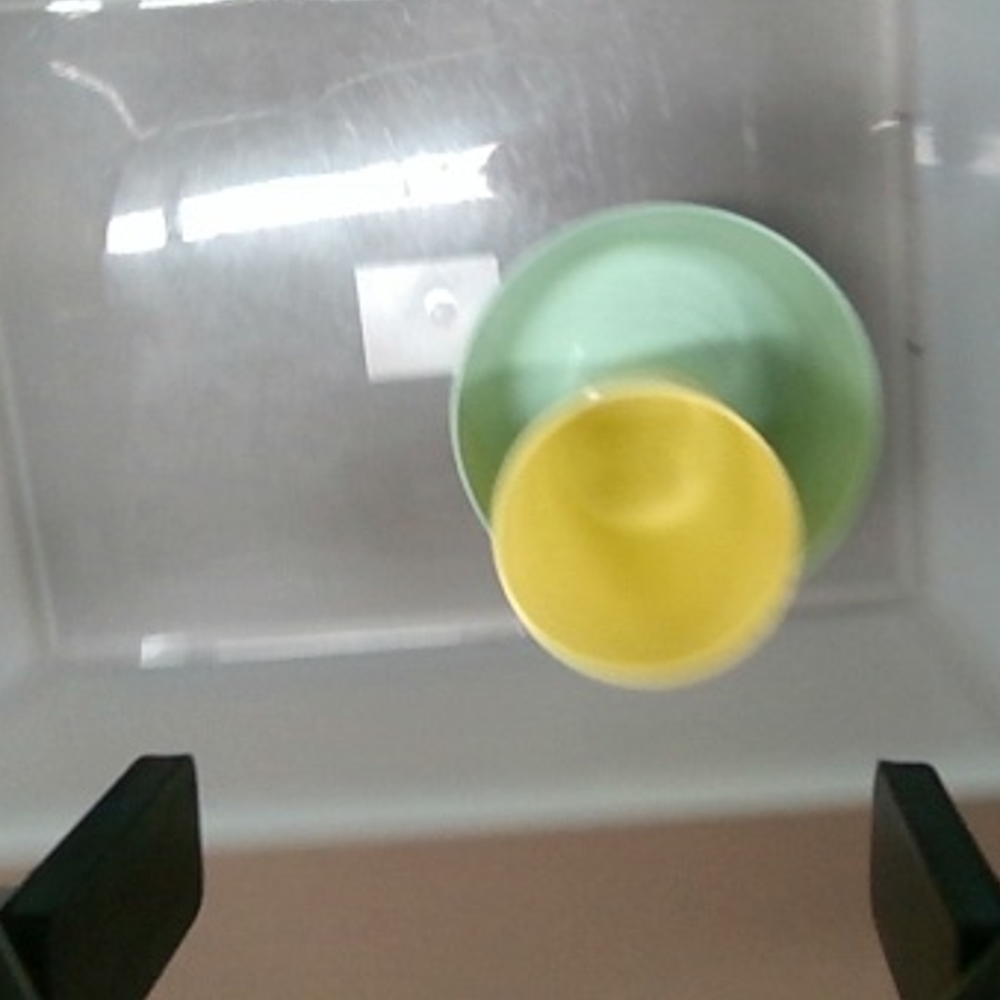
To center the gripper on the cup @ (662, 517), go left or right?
Right
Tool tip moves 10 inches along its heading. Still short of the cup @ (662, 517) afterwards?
No
